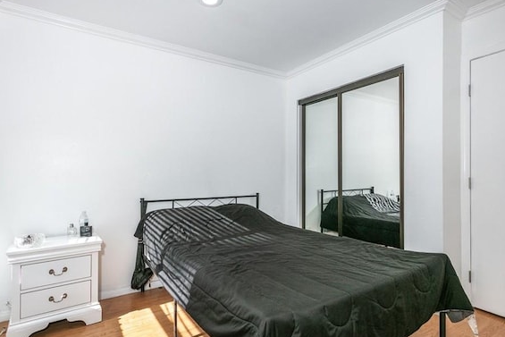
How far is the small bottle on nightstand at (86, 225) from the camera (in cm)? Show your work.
Edge pixels: (84, 210), (84, 237)
Real size ≈ 23.9 cm
Size in the image = 237 - 210 = 27 px
Focal length ≈ 280 px
Distance from the camera = focal length * real size / size in the image = 280 * 23.9 / 27 = 247.9 cm
